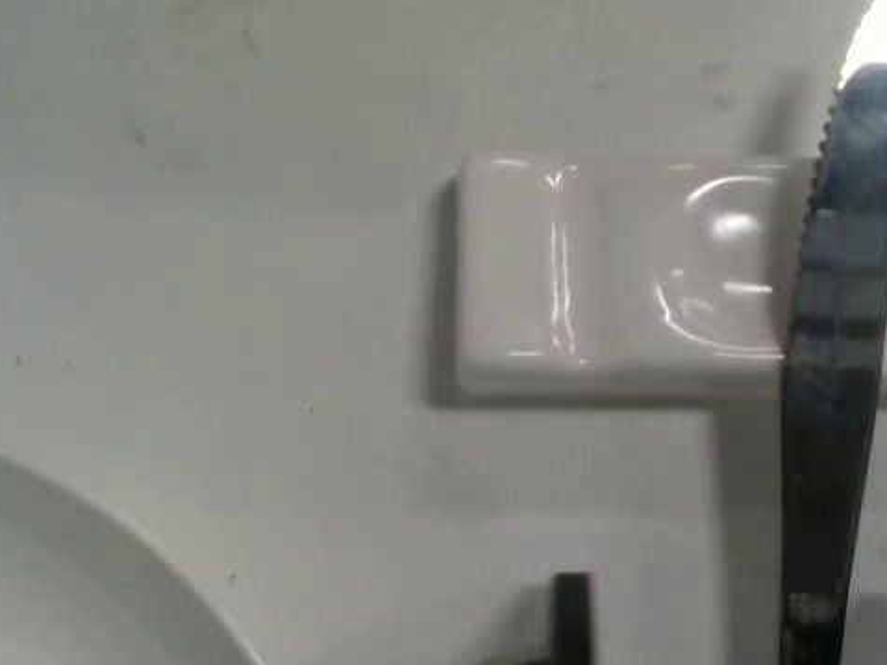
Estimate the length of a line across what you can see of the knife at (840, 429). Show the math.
True span ≈ 1.5 cm
Edges: (782, 424), (872, 433)
Span in the image = sqrt((872 - 782)^2 + (433 - 424)^2) = 90 px
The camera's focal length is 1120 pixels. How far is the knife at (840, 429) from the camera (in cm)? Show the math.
Distance from the camera = focal length * true span / span in the image = 1120 * 1.5 / 90 = 18.7 cm
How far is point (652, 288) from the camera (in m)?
0.187
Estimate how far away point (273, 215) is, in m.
0.200
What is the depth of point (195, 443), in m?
0.194
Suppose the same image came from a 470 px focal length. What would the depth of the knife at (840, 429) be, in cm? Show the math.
Distance from the camera = focal length * true span / span in the image = 470 * 1.5 / 90 = 7.8 cm
